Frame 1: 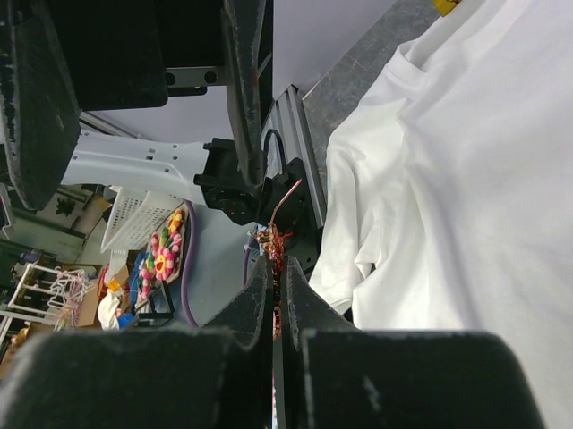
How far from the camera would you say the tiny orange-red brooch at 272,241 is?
It's about 5.9 in away.

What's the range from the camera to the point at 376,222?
Approximately 14.6 in.

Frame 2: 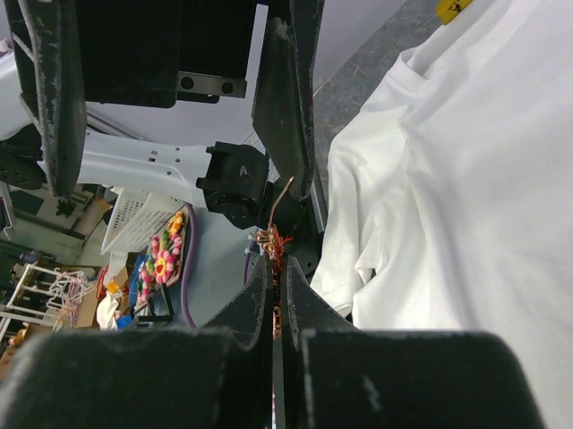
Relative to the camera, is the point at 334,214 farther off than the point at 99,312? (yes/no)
No

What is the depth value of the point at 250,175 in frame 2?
Roughly 16.3 in from the viewpoint.

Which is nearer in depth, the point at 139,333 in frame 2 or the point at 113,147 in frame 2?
The point at 139,333 in frame 2, I think.

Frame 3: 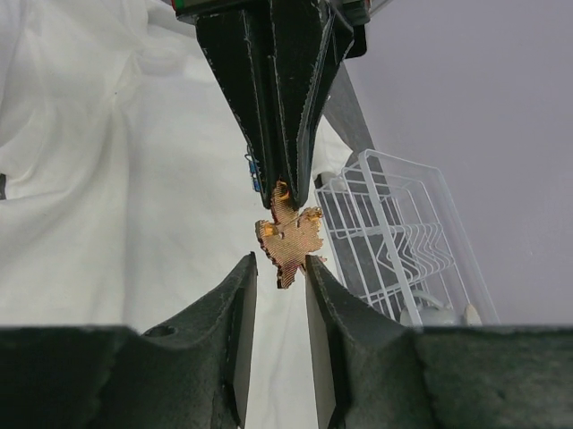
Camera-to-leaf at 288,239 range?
Depth: 5.8 in.

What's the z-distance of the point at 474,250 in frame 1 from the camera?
11.3 in from the camera.

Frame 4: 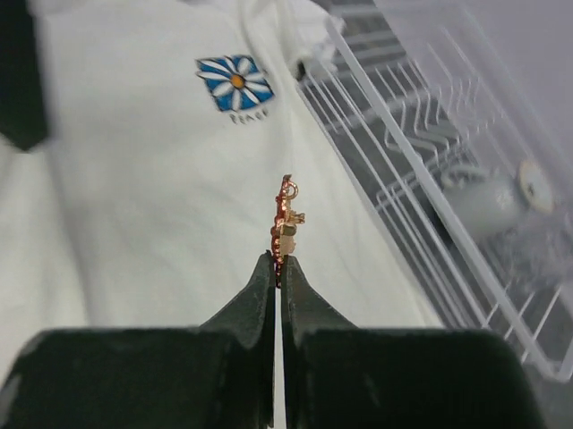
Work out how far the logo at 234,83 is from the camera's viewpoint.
Around 15.4 in.

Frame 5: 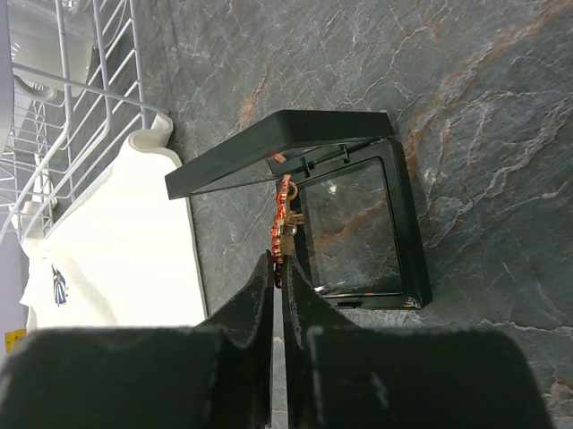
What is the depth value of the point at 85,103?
About 16.2 in from the camera.

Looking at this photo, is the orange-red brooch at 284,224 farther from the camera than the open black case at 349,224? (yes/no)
No

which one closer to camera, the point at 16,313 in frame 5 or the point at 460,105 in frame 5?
That's the point at 460,105 in frame 5.

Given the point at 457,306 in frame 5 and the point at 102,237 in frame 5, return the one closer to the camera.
Going with the point at 457,306 in frame 5.

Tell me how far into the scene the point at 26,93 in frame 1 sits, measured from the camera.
About 3.9 in.

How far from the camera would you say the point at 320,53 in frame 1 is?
The camera is 25.3 in from the point at 320,53 in frame 1.

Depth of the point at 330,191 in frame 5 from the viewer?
6.7 in.

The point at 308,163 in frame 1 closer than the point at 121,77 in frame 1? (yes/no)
No

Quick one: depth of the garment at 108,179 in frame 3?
Roughly 11.3 in from the viewpoint.

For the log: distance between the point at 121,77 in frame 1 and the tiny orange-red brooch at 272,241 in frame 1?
It comes to 4.0 in.

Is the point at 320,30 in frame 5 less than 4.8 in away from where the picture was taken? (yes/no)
No

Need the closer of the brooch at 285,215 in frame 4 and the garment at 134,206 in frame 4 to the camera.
Pretty sure it's the brooch.

